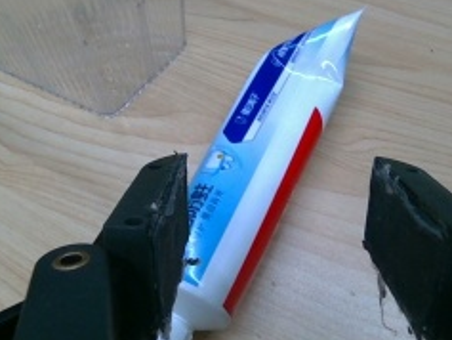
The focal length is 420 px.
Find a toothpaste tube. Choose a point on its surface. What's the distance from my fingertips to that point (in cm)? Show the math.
Where the fingertips would meet: pixel (278, 197), depth ≈ 11.2 cm
Toothpaste tube: pixel (267, 167), depth ≈ 17.3 cm
Forward = object depth − fingertip depth = 17.3 − 11.2 = 6.1 cm
Right of the fingertips ≈ 0.1 cm
Down from the fingertips ≈ -0.9 cm
Distance = √(forward² + right² + down²) = √(6.1² + 0.1² + (-0.9)²) = 6.2 cm
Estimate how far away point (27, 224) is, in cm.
19.1
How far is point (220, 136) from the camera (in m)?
0.18
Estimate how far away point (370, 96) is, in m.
0.24
